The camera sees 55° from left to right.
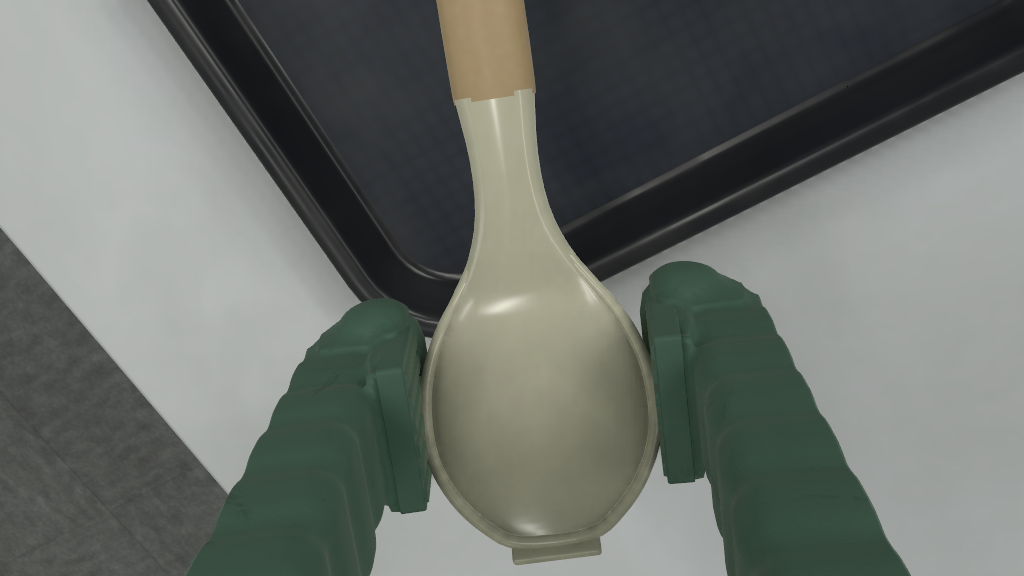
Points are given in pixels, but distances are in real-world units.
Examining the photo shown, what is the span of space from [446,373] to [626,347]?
0.135ft

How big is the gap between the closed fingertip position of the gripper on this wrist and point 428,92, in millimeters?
167

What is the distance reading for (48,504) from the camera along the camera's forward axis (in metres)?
1.389

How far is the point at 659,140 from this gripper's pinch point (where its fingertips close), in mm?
168

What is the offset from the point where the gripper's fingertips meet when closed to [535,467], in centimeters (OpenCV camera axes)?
(-0.1, 2.0, -2.0)

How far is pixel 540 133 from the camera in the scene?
37.3 cm

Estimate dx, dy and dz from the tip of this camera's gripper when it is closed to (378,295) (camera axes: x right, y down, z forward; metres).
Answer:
(-0.058, -0.016, 0.149)

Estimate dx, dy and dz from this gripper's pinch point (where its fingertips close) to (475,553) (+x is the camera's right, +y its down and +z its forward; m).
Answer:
(-0.023, 0.107, 0.232)

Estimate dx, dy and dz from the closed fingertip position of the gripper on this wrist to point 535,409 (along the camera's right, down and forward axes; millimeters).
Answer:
(-1, 7, -16)

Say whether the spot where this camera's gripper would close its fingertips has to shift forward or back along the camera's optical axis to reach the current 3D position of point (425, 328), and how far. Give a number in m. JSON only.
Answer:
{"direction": "forward", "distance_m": 0.155}

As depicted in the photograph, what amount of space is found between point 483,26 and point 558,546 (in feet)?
0.366

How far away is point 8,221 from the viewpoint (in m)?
0.394

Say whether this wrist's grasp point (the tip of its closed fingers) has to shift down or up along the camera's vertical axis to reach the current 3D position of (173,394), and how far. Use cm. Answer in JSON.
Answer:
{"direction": "down", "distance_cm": 2.7}

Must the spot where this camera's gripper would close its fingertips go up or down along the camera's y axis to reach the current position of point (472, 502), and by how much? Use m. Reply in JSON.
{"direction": "down", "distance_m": 0.027}

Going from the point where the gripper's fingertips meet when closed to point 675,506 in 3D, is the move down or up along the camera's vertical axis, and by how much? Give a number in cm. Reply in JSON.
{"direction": "down", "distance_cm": 8.1}

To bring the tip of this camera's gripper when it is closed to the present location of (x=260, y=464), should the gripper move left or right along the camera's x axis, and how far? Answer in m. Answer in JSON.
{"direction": "left", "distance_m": 0.048}

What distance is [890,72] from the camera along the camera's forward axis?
0.359m

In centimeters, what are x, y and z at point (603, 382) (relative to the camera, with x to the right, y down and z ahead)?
(2.0, 2.1, 21.7)

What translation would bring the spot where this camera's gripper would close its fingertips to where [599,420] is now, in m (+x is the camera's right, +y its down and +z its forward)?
(0.013, 0.010, -0.019)

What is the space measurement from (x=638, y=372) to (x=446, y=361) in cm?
4.3
